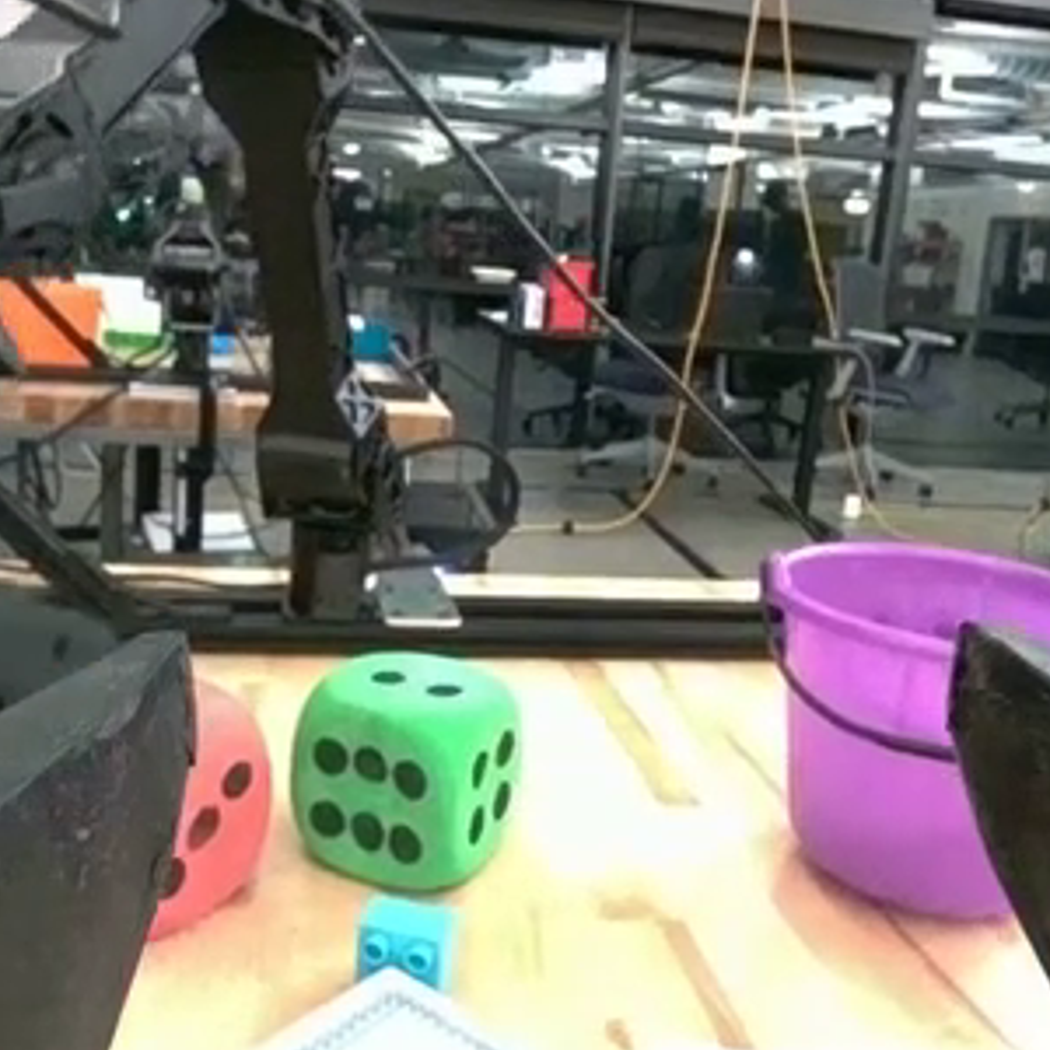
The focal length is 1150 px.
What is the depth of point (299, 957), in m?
0.431
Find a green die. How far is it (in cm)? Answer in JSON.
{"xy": [404, 747], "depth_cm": 46.2}
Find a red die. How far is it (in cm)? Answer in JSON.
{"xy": [232, 785], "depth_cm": 44.9}
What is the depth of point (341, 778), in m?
0.476
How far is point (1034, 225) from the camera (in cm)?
494.4
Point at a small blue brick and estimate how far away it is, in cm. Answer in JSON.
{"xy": [404, 939], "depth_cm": 39.5}
